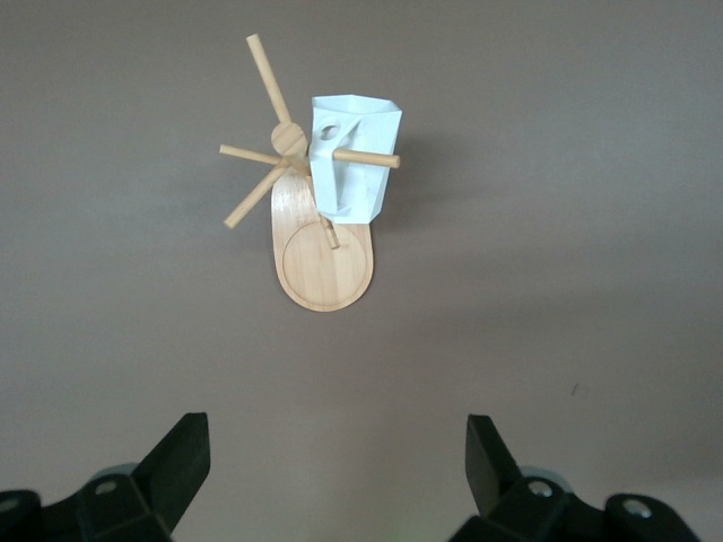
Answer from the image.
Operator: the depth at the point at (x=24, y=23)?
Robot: Roughly 58.0 cm from the viewpoint.
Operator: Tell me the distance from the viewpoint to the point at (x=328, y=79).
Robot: The point at (x=328, y=79) sits about 59.9 cm away.
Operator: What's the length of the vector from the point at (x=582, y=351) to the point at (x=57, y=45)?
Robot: About 85.7 cm apart.
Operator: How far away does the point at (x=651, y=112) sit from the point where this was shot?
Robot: That's 61.6 cm.
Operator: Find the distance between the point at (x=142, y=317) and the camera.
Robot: 63.1 cm or so.
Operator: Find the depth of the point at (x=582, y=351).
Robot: The depth is 65.5 cm.
